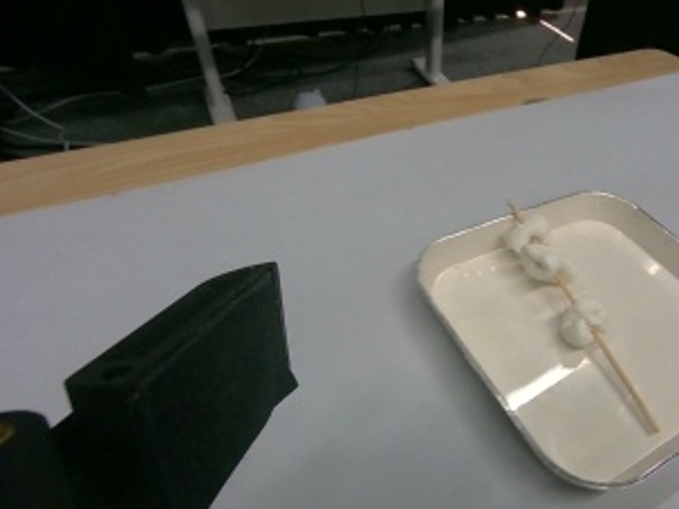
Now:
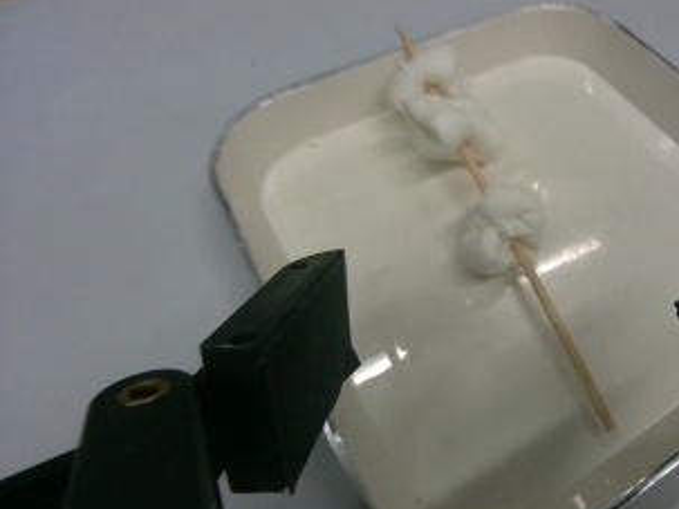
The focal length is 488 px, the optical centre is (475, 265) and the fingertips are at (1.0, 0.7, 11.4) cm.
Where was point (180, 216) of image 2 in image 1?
[382, 306]
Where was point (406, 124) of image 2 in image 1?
[521, 259]
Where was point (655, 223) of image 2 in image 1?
[667, 323]
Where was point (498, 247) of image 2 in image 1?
[586, 330]
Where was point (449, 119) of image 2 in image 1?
[552, 258]
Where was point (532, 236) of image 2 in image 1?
[602, 325]
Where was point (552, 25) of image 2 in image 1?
[595, 203]
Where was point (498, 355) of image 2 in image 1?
[587, 392]
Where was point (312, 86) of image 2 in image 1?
[465, 234]
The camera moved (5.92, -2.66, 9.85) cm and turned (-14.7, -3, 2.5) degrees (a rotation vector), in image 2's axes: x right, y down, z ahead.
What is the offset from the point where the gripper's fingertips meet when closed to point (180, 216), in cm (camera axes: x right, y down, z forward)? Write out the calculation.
Same point in image 1: (382, 306)
Lens distortion: small
With the camera's turn undone = (382, 306) rotated by (14.7, 3, -2.5) degrees = (407, 184)
Parallax in x = 407 − 180 = 227 px
Pixels from centre = 407 − 475 = -68 px
Depth = (focal length × move right − pixels from centre × move ahead) ÷ parallax = (488 × 5.92 − (-68) × 9.85) ÷ 227 = (2888.96 − (-669.8)) ÷ 227 = 3558.76 ÷ 227 = 15.7 cm
Right of the camera = (x − centre x) × depth ÷ focal length = (180 − 475) × 15.7 ÷ 488 = -9.5 cm
Down from the camera = (y − centre y) × depth ÷ focal length = (216 − 265) × 15.7 ÷ 488 = -1.6 cm
From the fingertips = (right, down, depth) − fingertips = (-9.5, -1.6, 15.7) − (1.0, 0.7, 11.4) = (-10.5, -2.3, 4.3) cm
Between the fingers? no
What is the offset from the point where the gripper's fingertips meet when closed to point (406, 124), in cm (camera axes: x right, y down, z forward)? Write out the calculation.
Same point in image 1: (521, 259)
Lens distortion: small
With the camera's turn undone = (521, 259) rotated by (14.7, 3, -2.5) degrees = (546, 127)
Parallax in x = 546 − 406 = 140 px
Pixels from centre = 546 − 475 = 71 px
Depth = (focal length × move right − pixels from centre × move ahead) ÷ parallax = (488 × 5.92 − 71 × 9.85) ÷ 140 = (2888.96 − 699.35) ÷ 140 = 2189.61 ÷ 140 = 15.6 cm
Right of the camera = (x − centre x) × depth ÷ focal length = (406 − 475) × 15.6 ÷ 488 = -2.2 cm
Down from the camera = (y − centre y) × depth ÷ focal length = (124 − 265) × 15.6 ÷ 488 = -4.5 cm
From the fingertips = (right, down, depth) − fingertips = (-2.2, -4.5, 15.6) − (1.0, 0.7, 11.4) = (-3.2, -5.2, 4.2) cm
Between the fingers? no
